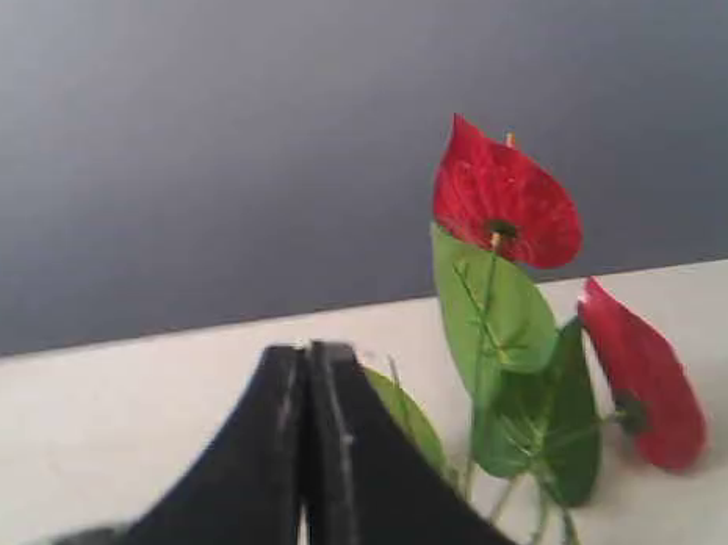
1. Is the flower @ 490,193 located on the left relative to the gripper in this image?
no
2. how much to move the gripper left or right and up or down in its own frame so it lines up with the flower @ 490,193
0.116 m to the right; 0.096 m down
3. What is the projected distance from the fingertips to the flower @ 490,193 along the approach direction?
around 0.350 m
